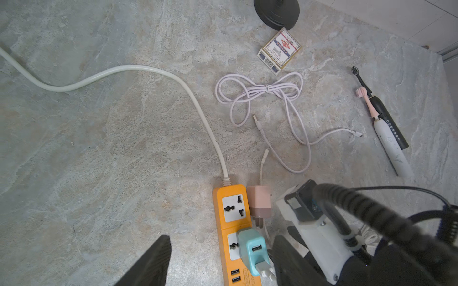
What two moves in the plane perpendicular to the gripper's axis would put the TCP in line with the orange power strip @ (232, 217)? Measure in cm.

right 1.5 cm and down 10.2 cm

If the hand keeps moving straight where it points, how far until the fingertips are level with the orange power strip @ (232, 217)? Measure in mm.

approximately 108 mm

